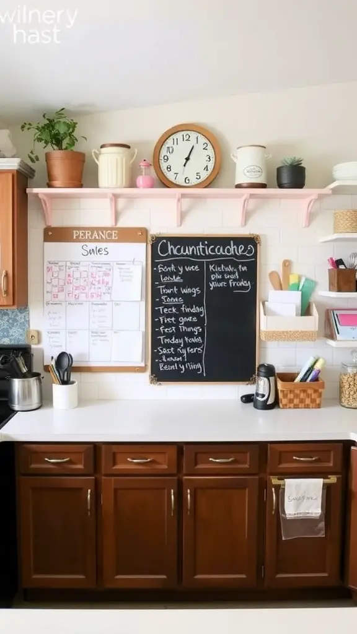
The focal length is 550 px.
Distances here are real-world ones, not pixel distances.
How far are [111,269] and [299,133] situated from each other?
121cm

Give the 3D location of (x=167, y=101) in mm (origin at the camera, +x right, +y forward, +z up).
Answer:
(-58, 2816, 1101)

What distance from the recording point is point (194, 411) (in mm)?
2734

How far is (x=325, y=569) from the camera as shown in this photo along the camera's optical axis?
2.47 m

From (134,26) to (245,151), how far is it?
0.85 m

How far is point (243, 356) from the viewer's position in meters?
2.94

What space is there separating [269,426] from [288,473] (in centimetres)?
22

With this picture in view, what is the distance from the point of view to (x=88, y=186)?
2.91 meters

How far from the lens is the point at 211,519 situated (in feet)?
7.97

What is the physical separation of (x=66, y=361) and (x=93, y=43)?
146 centimetres

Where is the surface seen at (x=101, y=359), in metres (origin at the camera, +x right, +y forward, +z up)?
(-0.41, 2.94, -0.23)

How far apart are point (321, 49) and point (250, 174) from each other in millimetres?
624

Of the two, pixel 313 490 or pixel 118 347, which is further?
pixel 118 347

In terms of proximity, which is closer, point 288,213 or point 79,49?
point 79,49

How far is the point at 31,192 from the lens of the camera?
8.95 ft

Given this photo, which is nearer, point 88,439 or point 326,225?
point 88,439

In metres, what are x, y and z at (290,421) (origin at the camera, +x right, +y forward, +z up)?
(0.52, 2.58, -0.49)

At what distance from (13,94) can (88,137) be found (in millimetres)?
441

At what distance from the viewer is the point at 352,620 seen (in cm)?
105

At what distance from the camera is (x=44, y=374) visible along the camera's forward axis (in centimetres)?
296

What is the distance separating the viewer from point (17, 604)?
250 centimetres
